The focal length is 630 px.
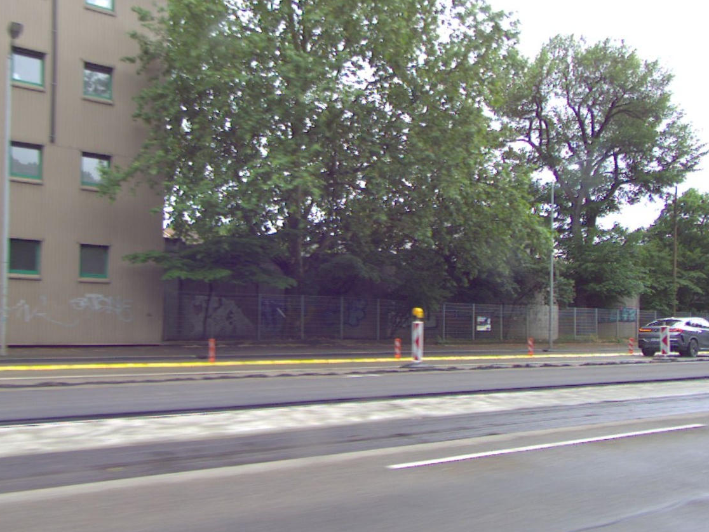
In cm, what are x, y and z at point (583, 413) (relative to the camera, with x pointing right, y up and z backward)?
(355, -225, -1036)

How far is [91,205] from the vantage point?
25026 mm

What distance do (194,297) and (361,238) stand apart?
9255 millimetres

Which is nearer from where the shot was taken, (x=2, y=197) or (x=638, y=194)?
(x=2, y=197)

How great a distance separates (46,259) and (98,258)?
14.1ft

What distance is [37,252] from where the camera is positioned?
23.6 meters

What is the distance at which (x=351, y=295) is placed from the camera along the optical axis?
3680 cm

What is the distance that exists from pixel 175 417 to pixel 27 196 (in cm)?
1901

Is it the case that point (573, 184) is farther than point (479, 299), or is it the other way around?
point (573, 184)

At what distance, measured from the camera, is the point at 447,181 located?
26.4 metres

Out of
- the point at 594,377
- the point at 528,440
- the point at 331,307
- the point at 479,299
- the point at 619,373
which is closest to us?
the point at 528,440

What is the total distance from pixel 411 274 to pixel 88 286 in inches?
763

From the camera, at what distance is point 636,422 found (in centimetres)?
934

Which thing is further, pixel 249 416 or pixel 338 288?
pixel 338 288

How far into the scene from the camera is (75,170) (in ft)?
81.0

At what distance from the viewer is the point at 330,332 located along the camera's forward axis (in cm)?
3390

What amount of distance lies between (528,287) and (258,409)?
3577cm

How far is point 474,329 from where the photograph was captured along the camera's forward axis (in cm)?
4596

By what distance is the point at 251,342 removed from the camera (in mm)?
27903

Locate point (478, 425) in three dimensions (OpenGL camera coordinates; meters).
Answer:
(1.65, -2.09, -8.71)

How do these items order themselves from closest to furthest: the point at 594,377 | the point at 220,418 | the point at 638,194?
the point at 220,418
the point at 594,377
the point at 638,194

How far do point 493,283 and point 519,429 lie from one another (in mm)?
35561

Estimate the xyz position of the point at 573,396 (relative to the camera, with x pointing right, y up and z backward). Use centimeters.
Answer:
(407, -239, -1242)
